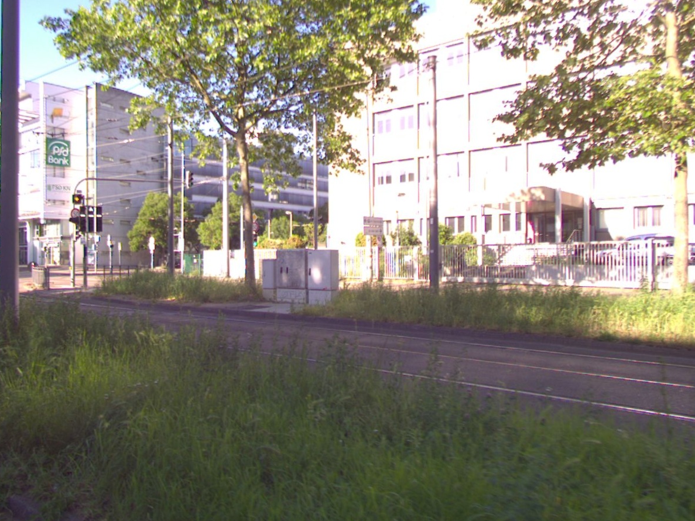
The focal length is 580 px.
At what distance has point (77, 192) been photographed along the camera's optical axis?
23816mm

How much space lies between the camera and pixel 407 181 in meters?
53.4

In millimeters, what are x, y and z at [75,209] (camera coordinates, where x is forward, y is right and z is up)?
(27321, -13327, 2432)

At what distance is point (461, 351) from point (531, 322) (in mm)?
2099

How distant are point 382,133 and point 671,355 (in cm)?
4721

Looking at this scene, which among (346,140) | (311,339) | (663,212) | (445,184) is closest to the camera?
(311,339)

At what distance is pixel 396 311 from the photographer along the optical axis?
43.1ft

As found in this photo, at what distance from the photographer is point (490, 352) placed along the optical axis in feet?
31.2

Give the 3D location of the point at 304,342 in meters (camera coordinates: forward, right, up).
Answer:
(10.28, -0.78, -1.41)

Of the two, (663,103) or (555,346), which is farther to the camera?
(663,103)

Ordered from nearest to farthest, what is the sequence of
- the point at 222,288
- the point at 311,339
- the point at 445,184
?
the point at 311,339 → the point at 222,288 → the point at 445,184

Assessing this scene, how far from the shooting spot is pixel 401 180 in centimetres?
5905

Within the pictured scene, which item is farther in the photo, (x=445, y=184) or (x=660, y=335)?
(x=445, y=184)

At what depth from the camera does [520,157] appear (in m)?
47.3

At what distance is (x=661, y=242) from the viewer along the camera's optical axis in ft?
81.0

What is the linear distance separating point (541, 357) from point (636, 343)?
5.52 ft

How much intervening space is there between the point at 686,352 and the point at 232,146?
16.7 meters

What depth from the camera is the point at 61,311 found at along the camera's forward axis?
6825mm

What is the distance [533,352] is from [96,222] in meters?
20.2

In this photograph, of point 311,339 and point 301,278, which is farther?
point 301,278

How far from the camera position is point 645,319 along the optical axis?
10548mm

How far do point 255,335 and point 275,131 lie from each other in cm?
1132

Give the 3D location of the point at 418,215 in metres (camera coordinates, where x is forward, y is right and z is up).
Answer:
(52.15, 6.14, 3.91)
